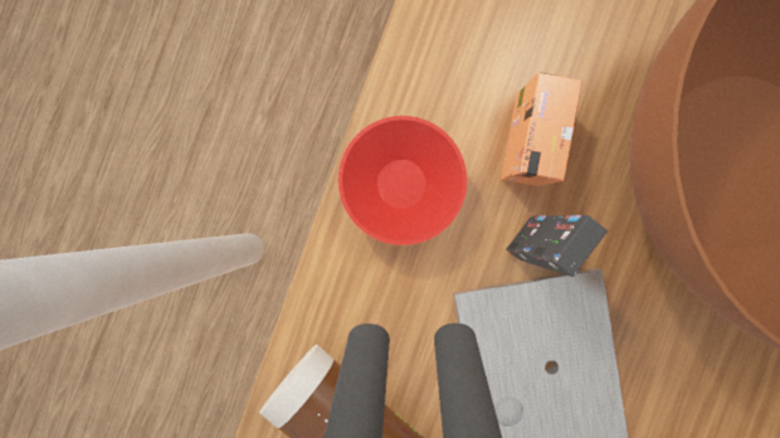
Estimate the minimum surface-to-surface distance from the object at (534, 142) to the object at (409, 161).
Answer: 3.1 cm.
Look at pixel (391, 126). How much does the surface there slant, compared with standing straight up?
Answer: 33 degrees.
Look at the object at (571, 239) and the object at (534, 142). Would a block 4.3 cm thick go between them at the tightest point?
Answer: No.
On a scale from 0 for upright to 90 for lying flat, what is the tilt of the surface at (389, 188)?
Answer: 90 degrees.
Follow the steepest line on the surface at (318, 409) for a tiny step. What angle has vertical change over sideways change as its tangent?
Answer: 17 degrees.
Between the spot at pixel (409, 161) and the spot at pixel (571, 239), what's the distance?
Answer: 12.9 cm.
